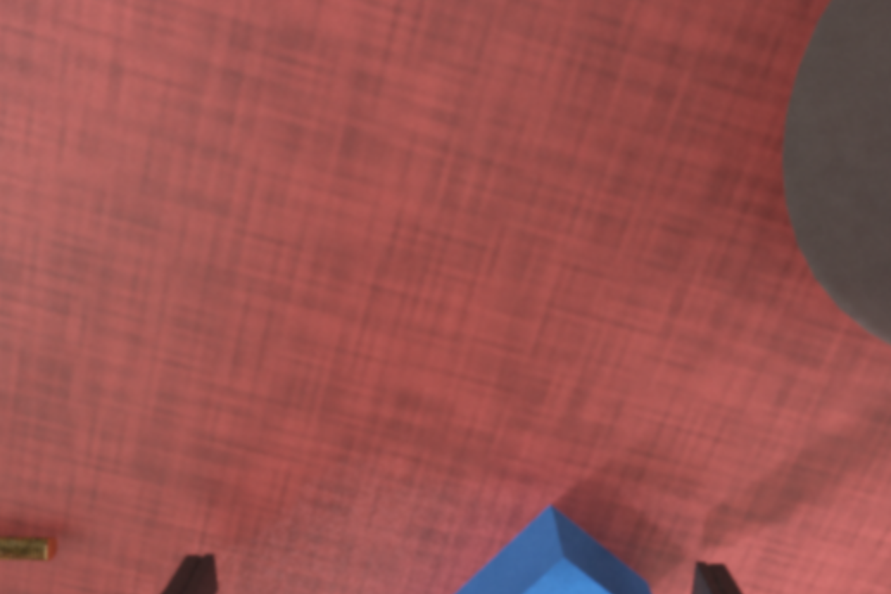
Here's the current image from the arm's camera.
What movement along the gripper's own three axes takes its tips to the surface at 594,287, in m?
right: 0.022, up: 0.048, forward: 0.009

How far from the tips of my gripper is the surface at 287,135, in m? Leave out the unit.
0.077

